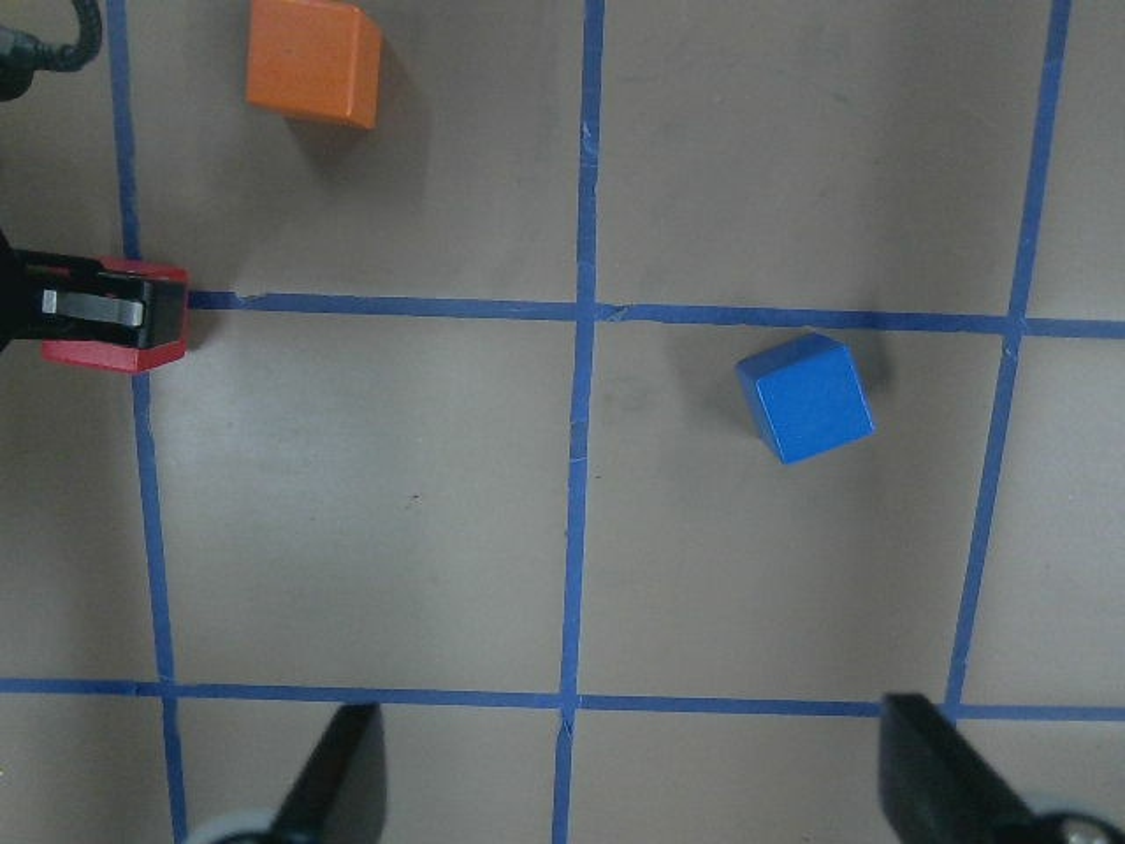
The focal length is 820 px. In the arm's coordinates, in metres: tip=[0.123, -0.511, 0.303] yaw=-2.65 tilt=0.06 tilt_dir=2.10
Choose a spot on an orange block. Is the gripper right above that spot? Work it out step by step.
Orange block: pixel (313, 48)
Going straight down, the gripper lands at: (587, 434)
Error right in the image ≈ -0.122 m
Error up in the image ≈ 0.192 m
Image right, in the arm's axes = (cos(yaw), sin(yaw)) = (cos(-2.65), sin(-2.65)) = (-0.882, -0.472)
Image up, in the arm's axes = (-sin(yaw), cos(yaw)) = (0.472, -0.882)
Move = error right · image right + error up · image up = -0.122 · (-0.882, -0.472) + 0.192 · (0.472, -0.882) = (0.198, -0.112) m
Target = tip + move = (0.123, -0.511) + (0.198, -0.112) = (0.321, -0.623) m
Distance to move = √(0.198² + (-0.112)²) = 0.227 m
Lined up (within 0.02 m)? 0.227 ≥ 0.02, so no
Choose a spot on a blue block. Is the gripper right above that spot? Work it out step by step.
Blue block: pixel (802, 387)
Going straight down, the gripper lands at: (587, 434)
Error right in the image ≈ 0.106 m
Error up in the image ≈ 0.029 m
Image right, in the arm's axes = (cos(yaw), sin(yaw)) = (cos(-2.65), sin(-2.65)) = (-0.882, -0.472)
Image up, in the arm's axes = (-sin(yaw), cos(yaw)) = (0.472, -0.882)
Move = error right · image right + error up · image up = 0.106 · (-0.882, -0.472) + 0.029 · (0.472, -0.882) = (-0.080, -0.076) m
Target = tip + move = (0.123, -0.511) + (-0.080, -0.076) = (0.043, -0.587) m
Distance to move = √((-0.080)² + (-0.076)²) = 0.110 m
Lined up (within 0.02 m)? 0.110 ≥ 0.02, so no
